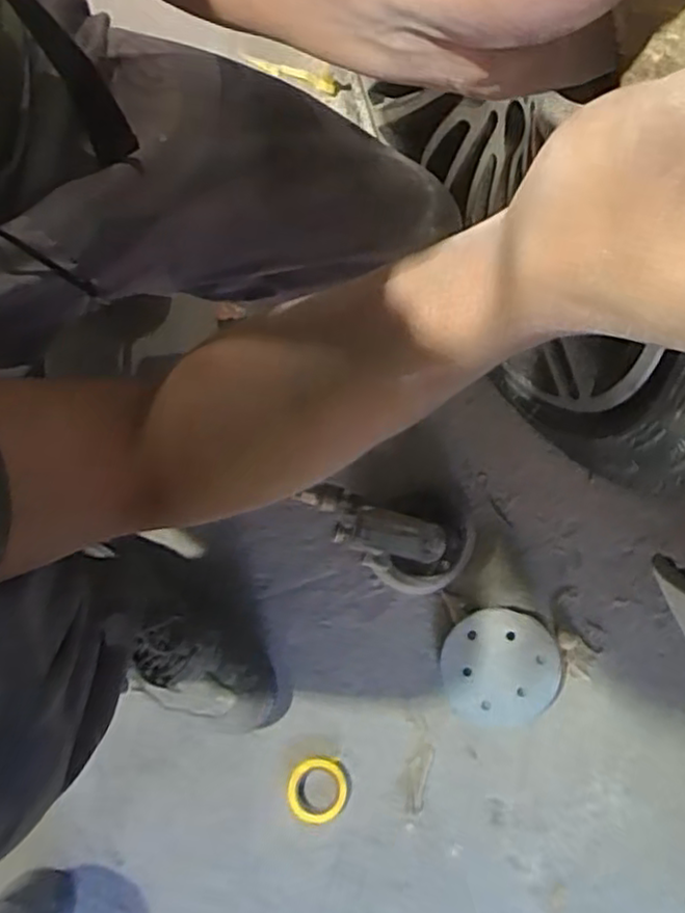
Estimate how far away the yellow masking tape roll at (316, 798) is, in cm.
69.8
